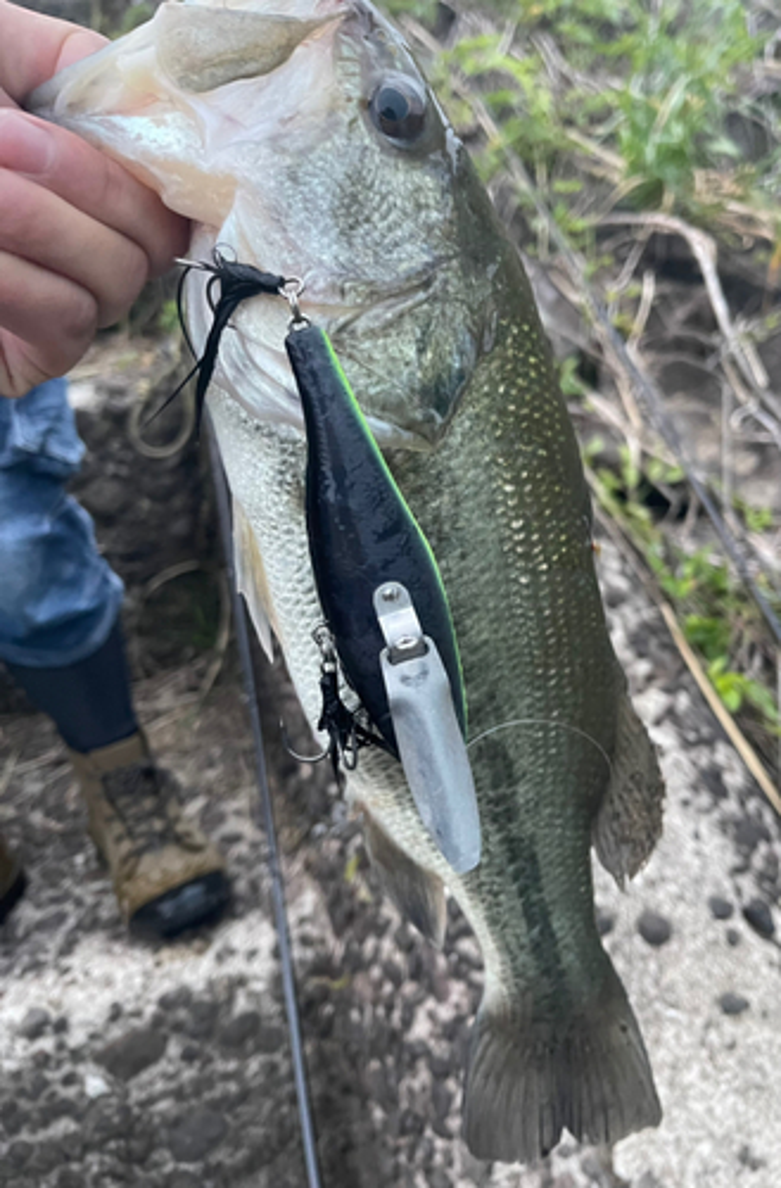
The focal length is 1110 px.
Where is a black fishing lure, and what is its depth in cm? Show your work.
Position in the image: (343, 519)
Edge pixels: (252, 267), (395, 752)
Span in pixels = √((395 - 252)² + (752 - 267)²) = 506 px
Physical span ≈ 11.5 cm
Depth = focal length × physical span / span in pixels = 1110 × 11.5 / 506 = 25.2 cm
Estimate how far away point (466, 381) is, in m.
0.306
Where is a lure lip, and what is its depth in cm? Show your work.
Position in the image: (428, 730)
Edge pixels: (388, 583), (466, 873)
Span in pixels = √((466 - 388)² + (873 - 583)²) = 300 px
Physical span ≈ 6.6 cm
Depth = focal length × physical span / span in pixels = 1110 × 6.6 / 300 = 24.4 cm
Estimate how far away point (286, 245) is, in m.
0.287
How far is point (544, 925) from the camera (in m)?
0.364
